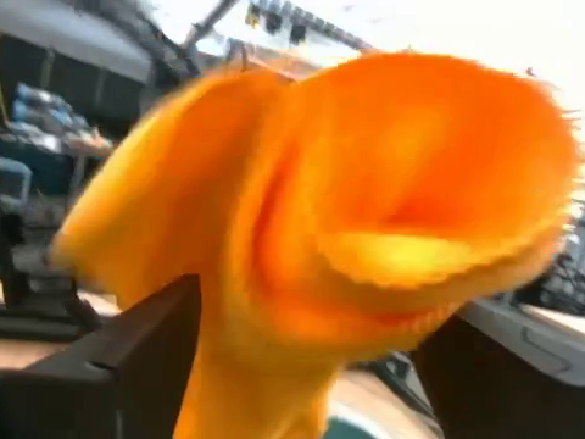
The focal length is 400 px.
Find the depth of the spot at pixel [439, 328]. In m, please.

0.086 m

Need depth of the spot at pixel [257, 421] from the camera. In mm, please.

117 mm

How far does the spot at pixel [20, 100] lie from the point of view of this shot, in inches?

81.4 in

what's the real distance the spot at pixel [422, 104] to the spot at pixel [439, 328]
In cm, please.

5.0 cm

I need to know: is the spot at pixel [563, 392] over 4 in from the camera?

No

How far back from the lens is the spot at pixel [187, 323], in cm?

8.7 cm

